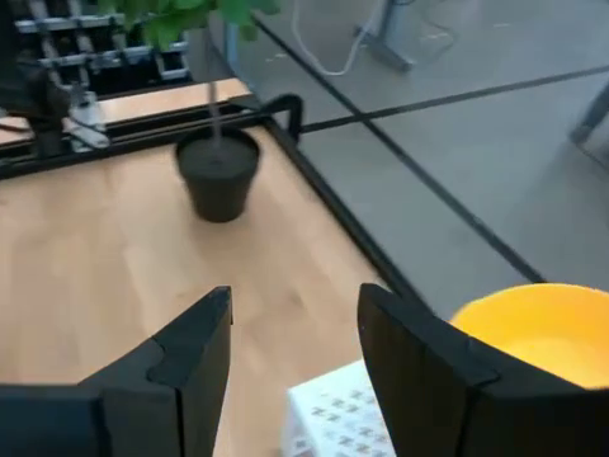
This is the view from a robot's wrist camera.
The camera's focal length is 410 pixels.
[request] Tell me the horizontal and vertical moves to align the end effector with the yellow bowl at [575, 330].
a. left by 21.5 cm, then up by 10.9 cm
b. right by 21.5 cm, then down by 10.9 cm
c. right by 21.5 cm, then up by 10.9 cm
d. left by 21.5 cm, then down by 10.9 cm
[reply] b.
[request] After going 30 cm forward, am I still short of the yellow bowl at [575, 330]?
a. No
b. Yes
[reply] a.
